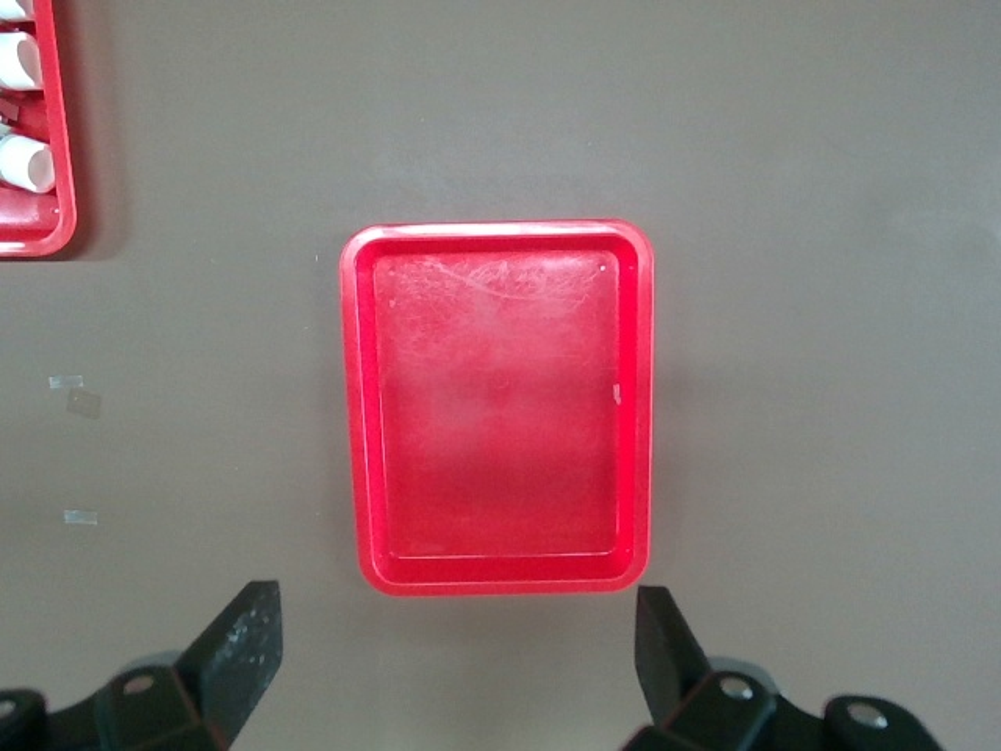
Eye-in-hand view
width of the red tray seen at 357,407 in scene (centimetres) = 26.8
